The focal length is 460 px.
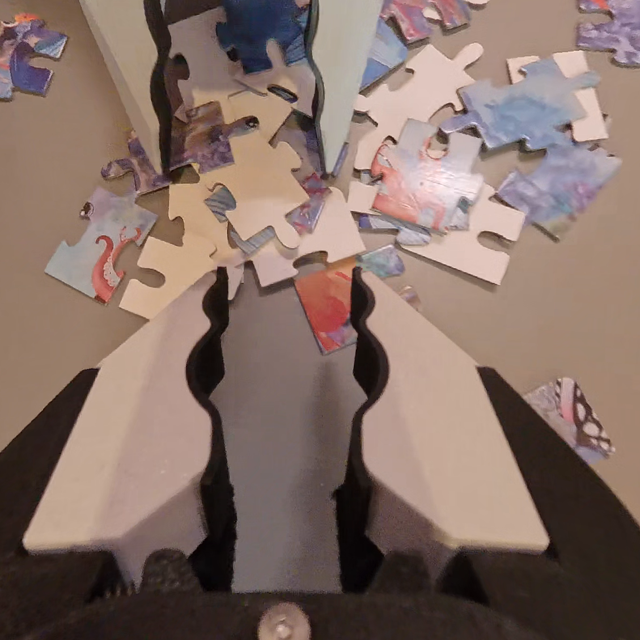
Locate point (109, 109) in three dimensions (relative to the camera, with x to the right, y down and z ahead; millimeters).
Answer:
(-102, -101, 214)

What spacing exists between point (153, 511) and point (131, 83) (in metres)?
0.146

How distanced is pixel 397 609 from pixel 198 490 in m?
0.032

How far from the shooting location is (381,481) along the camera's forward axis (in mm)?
71

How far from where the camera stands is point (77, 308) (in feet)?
0.640

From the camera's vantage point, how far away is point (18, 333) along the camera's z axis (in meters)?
0.192

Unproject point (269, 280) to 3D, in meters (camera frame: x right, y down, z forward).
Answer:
(-0.022, -0.017, 0.195)

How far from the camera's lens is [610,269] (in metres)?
0.201

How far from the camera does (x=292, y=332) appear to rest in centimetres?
19.5

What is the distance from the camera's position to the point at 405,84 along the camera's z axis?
216 millimetres

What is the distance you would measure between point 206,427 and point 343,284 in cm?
12.8

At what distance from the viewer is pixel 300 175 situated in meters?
0.204

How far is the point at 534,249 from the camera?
0.665 feet

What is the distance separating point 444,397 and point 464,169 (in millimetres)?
148

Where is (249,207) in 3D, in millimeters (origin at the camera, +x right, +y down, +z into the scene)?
(-32, -49, 199)

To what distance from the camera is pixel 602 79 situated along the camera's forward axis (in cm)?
21.8
